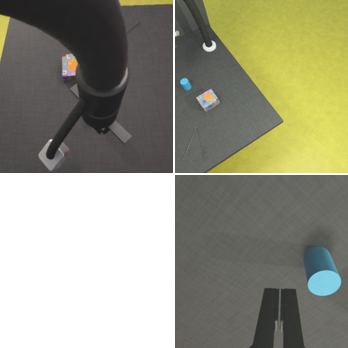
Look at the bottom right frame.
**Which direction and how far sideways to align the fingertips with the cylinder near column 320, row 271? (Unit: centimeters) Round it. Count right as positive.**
+5

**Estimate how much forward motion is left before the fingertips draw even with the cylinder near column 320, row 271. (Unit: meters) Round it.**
0.09

